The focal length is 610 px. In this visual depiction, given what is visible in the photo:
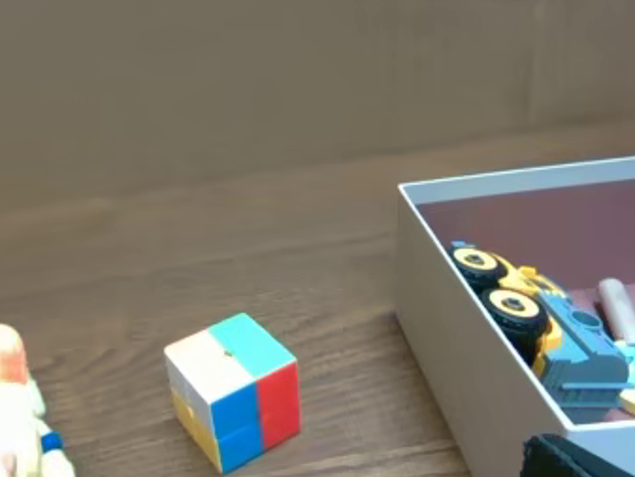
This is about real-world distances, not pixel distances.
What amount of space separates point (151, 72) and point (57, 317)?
9.83 inches

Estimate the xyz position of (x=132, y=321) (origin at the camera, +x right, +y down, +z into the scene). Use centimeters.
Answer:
(-12.5, 5.6, 40.1)

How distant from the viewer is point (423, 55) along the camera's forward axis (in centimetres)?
60.9

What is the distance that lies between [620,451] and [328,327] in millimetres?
205

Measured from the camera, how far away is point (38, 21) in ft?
1.623

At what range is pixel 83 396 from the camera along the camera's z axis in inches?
13.34

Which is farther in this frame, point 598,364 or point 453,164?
point 453,164

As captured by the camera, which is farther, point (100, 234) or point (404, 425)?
point (100, 234)

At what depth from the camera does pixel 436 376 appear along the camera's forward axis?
0.333 metres

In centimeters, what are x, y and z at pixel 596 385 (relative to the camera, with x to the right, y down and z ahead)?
(12.4, 6.6, 29.7)

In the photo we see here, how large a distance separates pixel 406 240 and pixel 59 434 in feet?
0.723

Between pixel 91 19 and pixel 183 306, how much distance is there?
0.901ft

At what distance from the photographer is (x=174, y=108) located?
565 mm

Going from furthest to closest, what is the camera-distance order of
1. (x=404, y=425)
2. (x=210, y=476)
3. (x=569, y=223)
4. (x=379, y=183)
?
(x=379, y=183)
(x=569, y=223)
(x=404, y=425)
(x=210, y=476)

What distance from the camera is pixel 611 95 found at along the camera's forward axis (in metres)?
0.684

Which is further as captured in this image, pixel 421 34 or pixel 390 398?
pixel 421 34

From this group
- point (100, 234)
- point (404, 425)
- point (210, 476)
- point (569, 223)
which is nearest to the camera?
point (210, 476)

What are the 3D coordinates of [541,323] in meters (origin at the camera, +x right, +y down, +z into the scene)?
(0.101, 0.039, 0.298)

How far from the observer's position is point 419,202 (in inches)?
14.64

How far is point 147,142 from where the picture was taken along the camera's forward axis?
1.877 ft

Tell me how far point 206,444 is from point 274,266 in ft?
0.592

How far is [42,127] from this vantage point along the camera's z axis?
1.760 ft

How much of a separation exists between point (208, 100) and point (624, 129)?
1.374ft
